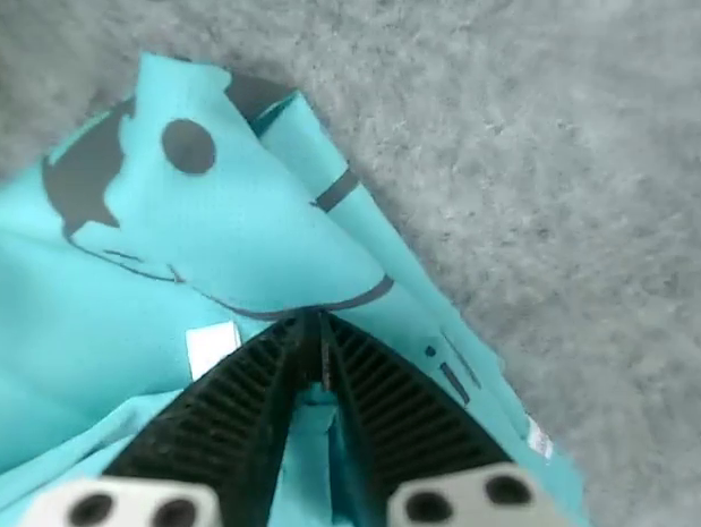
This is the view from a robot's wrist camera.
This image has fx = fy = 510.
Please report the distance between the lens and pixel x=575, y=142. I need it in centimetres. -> 13.7 cm.
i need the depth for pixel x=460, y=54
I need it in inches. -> 5.0 in.
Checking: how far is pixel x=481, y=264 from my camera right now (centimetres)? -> 15.2 cm.
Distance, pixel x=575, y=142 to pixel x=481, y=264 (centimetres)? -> 4.2 cm.
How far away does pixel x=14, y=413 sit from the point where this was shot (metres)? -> 0.141 m.
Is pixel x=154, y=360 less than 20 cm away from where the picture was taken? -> Yep.
